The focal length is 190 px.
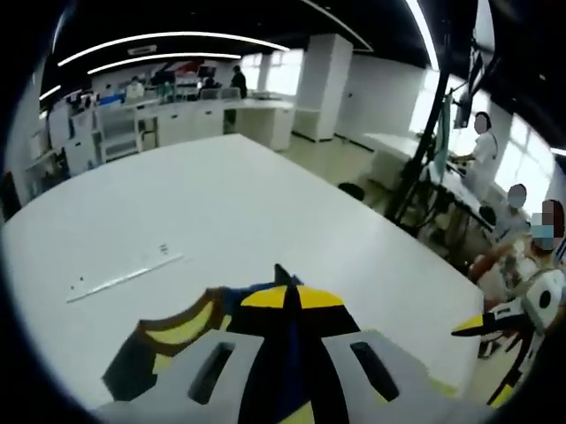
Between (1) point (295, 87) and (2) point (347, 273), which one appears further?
(1) point (295, 87)

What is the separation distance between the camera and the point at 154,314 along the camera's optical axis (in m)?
0.176

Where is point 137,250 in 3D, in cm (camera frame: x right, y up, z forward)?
(-27.5, -7.7, 24.7)

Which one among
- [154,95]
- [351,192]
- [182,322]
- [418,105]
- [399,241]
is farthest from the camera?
[154,95]

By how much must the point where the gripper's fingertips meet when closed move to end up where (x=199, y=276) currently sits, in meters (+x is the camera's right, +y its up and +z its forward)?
(-0.137, -0.055, 0.124)

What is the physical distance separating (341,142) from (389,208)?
4.331 meters

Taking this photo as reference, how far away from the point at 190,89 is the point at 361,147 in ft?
16.627

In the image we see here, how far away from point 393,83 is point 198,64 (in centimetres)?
575.4

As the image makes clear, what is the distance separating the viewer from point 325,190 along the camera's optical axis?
53.6cm

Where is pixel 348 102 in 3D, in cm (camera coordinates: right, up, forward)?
(148.8, 272.5, 418.5)

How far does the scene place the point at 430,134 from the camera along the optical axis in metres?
0.455

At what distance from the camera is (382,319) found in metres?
0.233

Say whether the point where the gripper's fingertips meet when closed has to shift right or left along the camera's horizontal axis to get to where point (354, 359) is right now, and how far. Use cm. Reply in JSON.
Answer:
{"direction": "right", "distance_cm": 2.3}

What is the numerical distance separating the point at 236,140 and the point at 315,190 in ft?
1.597

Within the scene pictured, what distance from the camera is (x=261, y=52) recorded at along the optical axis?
4622 mm

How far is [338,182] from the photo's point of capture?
248.8 centimetres

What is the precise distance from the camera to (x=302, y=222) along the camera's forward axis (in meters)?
0.401

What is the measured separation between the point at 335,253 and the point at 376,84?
488.1 cm

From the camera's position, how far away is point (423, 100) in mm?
2952

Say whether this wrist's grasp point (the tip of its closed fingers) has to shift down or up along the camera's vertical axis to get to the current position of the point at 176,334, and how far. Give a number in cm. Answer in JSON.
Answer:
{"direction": "down", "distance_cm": 11.0}

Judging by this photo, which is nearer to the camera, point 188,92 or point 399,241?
point 399,241

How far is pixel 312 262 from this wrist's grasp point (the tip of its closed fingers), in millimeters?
200

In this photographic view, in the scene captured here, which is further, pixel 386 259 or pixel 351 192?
pixel 351 192

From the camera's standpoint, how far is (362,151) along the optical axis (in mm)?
4217

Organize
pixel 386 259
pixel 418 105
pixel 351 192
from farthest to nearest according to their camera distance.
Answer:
1. pixel 418 105
2. pixel 351 192
3. pixel 386 259

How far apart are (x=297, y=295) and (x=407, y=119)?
4.747 metres

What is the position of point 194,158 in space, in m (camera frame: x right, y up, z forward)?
(-0.334, 0.170, 0.574)
